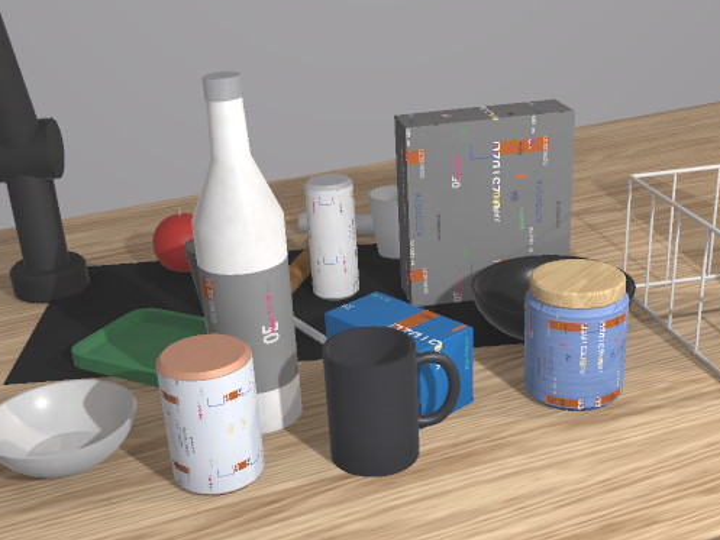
measured distance the bowl at (60, 427) to the mug at (378, 398) (centimeters) = 30.4
distant one of the jar at (575, 335), the can at (332, 236) = can
camera range to the surface at (223, 142) (centimeters) = 75.8
depth at the bowl at (60, 427) (centimeters) = 84.3
distance between the jar at (575, 335) and the can at (332, 236) (centimeters) = 33.9
the surface at (223, 142) → the surface at (503, 186) length (centimeters) = 36.8
